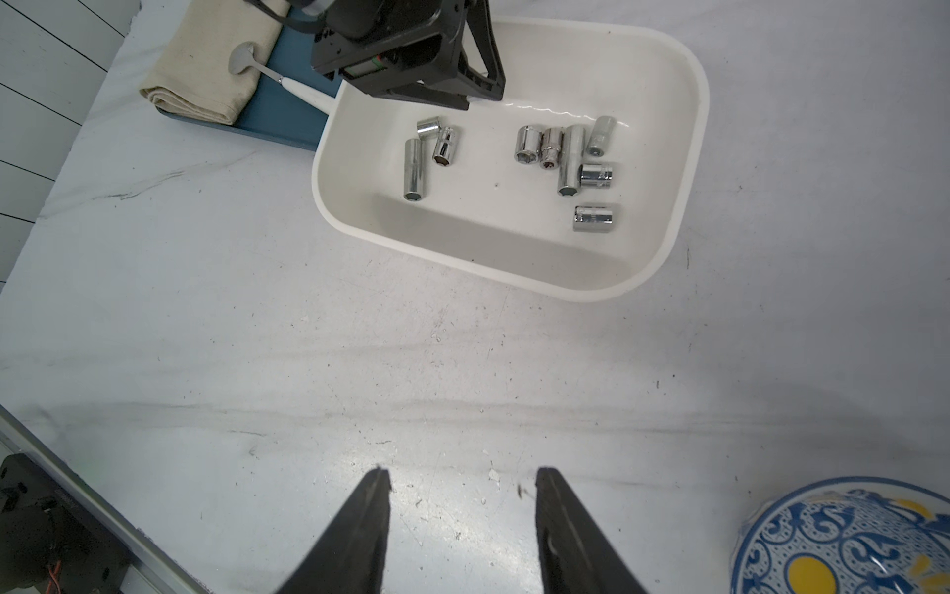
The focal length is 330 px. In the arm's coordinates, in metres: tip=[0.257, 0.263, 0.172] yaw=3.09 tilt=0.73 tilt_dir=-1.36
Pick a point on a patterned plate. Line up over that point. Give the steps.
Patterned plate: at (844, 539)
Where the gripper would land: (514, 423)
Offset right in the image ~ 0.181 m
Offset up in the image ~ -0.049 m
Image right, in the arm's axes = (cos(yaw), sin(yaw)) = (cos(3.09), sin(3.09)) = (-0.999, 0.052)
Image up, in the arm's axes = (-sin(yaw), cos(yaw)) = (-0.052, -0.999)
Move = offset right * image right + offset up * image up = 0.181 * (-0.999, 0.052) + (-0.049) * (-0.052, -0.999) = (-0.178, 0.058) m
New position = tip + move = (0.257, 0.263) + (-0.178, 0.058) = (0.079, 0.321) m
Distance to move = sqrt((-0.178)**2 + 0.058**2) = 0.187 m
Lined up before moving (within 0.02 m)? 0.187 >= 0.02, so no
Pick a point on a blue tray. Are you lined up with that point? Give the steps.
Blue tray: at (278, 110)
Where the gripper would land: (514, 423)
Offset right in the image ~ -0.242 m
Offset up in the image ~ 0.290 m
Image right, in the arm's axes = (cos(yaw), sin(yaw)) = (cos(3.09), sin(3.09)) = (-0.999, 0.052)
Image up, in the arm's axes = (-sin(yaw), cos(yaw)) = (-0.052, -0.999)
Move = offset right * image right + offset up * image up = -0.242 * (-0.999, 0.052) + 0.290 * (-0.052, -0.999) = (0.227, -0.302) m
New position = tip + move = (0.257, 0.263) + (0.227, -0.302) = (0.484, -0.039) m
Distance to move = sqrt(0.227**2 + (-0.302)**2) = 0.378 m
Lined up (within 0.02 m)? 0.378 >= 0.02, so no
